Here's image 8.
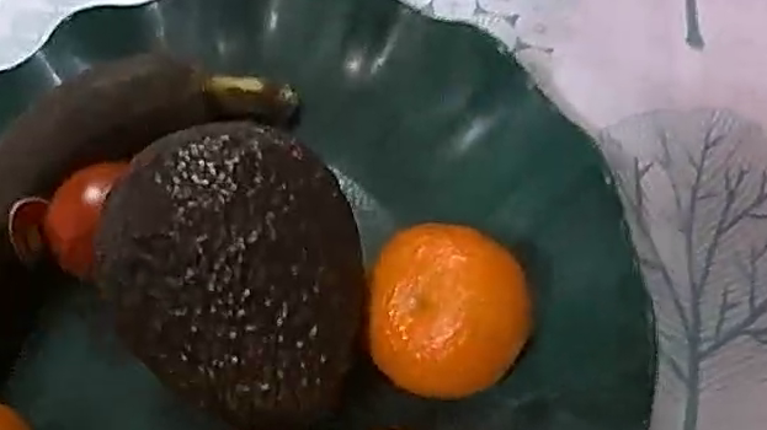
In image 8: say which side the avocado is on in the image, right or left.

left

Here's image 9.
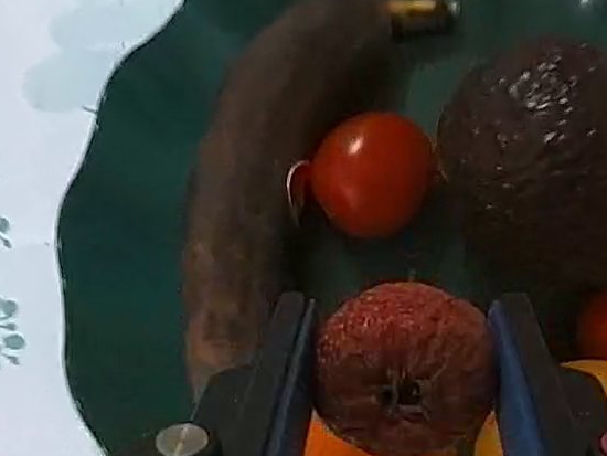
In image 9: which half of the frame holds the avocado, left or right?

right

